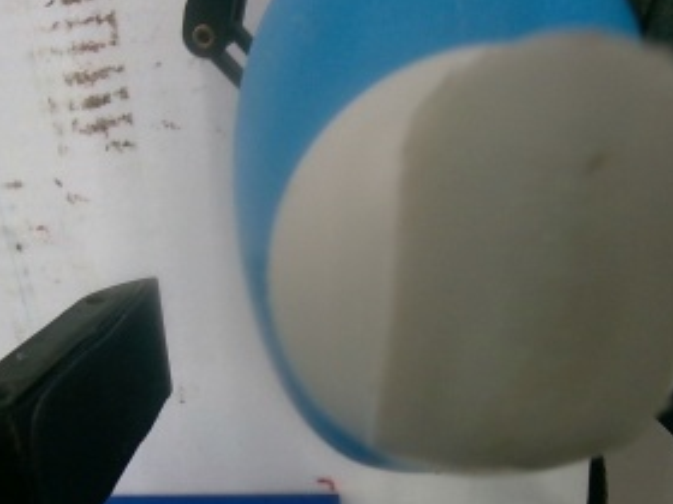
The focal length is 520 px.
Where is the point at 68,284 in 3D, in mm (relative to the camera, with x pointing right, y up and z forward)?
(-139, -17, 274)

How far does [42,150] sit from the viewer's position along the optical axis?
0.845 ft

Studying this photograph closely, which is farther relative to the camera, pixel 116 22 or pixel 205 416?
pixel 205 416

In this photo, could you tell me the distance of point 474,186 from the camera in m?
0.078

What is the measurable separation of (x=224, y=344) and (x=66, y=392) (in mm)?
214

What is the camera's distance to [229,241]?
0.862 ft

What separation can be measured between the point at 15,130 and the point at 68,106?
30 mm

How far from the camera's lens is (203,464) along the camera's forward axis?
29.6cm

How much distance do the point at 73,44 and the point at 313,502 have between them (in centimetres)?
26.5

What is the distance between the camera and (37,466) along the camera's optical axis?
62mm

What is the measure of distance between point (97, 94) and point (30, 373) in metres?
0.217

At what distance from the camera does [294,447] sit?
0.290 m

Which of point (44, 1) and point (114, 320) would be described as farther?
point (44, 1)

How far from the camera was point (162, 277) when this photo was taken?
0.884 feet

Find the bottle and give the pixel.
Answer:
[320, 121]

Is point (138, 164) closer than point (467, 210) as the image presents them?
No

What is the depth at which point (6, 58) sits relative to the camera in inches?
9.77

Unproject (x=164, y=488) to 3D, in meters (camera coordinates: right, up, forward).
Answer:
(-0.100, -0.138, 0.302)
